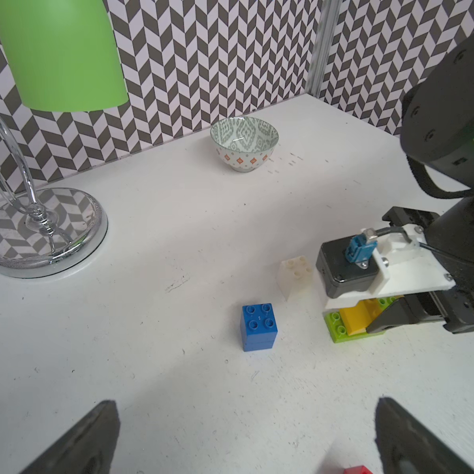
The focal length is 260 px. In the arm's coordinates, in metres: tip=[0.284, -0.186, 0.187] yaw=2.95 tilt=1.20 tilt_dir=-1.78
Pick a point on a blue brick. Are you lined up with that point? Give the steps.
Blue brick: at (258, 328)
Spot straight below the gripper: (222, 461)
Error right in the image ≈ 0.034 m
Error up in the image ≈ 0.095 m
Image right, in the arm's axes = (cos(yaw), sin(yaw)) = (cos(2.95), sin(2.95)) = (-0.982, 0.190)
Image up, in the arm's axes = (-sin(yaw), cos(yaw)) = (-0.190, -0.982)
Move = error right * image right + error up * image up = 0.034 * (-0.982, 0.190) + 0.095 * (-0.190, -0.982) = (-0.051, -0.087) m
New position = tip + move = (0.284, -0.186) + (-0.051, -0.087) = (0.233, -0.273) m
Length of the move = sqrt((-0.051)^2 + (-0.087)^2) = 0.101 m
Lined up (within 0.02 m)? 0.101 >= 0.02, so no
